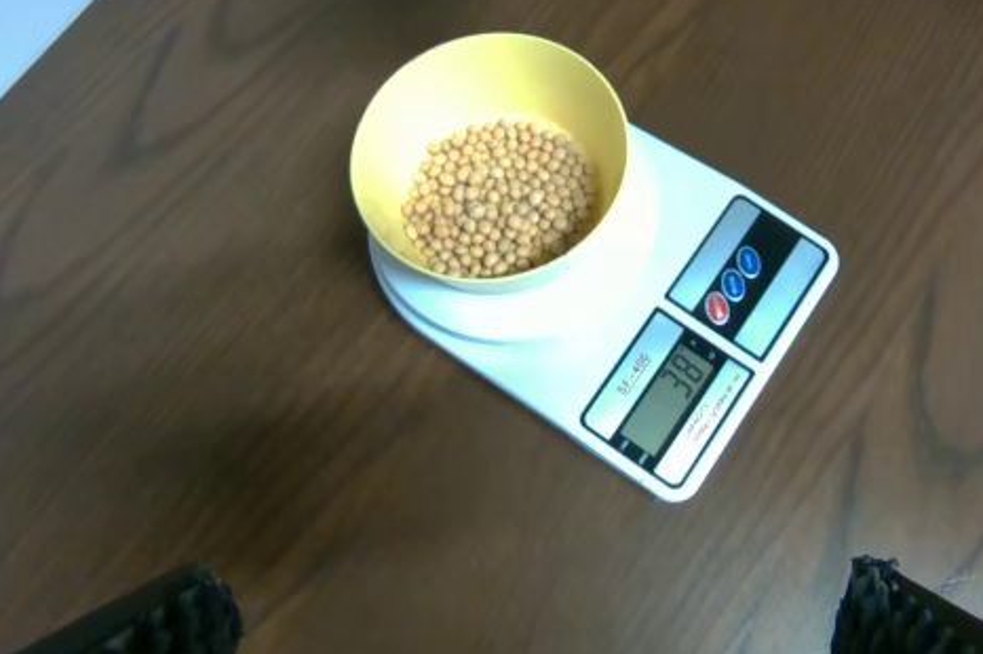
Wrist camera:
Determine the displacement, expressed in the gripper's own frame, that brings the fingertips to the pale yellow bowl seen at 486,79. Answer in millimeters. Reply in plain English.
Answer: Measured from the fingertips in gripper coordinates, the pale yellow bowl seen at 486,79 lies 26 mm to the left, 54 mm up and 274 mm forward.
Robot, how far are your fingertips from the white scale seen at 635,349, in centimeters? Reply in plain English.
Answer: The white scale seen at 635,349 sits 23.2 cm from the gripper's fingertips.
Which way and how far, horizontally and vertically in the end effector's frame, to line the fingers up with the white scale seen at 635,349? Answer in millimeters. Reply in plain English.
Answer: To line the gripper up with the white scale seen at 635,349 in its own frame, it should move 44 mm to the right and 60 mm down.
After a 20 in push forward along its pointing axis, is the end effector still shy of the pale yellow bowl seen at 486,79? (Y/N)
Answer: N
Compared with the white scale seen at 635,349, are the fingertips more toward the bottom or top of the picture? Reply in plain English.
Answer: The fingertips are nearer the bottom of the picture than the white scale seen at 635,349.
